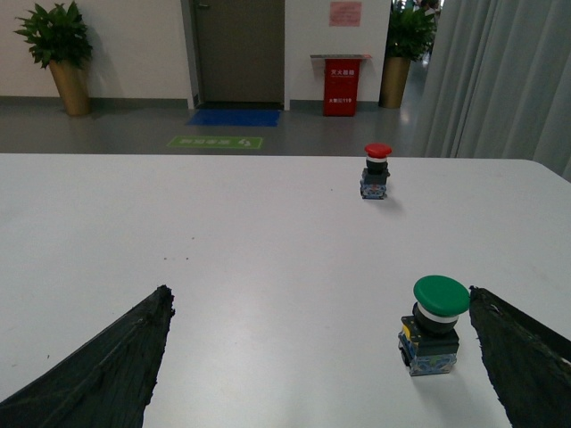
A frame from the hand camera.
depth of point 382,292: 35.3 cm
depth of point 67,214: 48.3 cm
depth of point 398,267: 38.6 cm
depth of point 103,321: 31.8 cm
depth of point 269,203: 51.0 cm
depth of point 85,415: 6.3 cm
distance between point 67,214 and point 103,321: 23.5 cm
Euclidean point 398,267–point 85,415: 36.1 cm
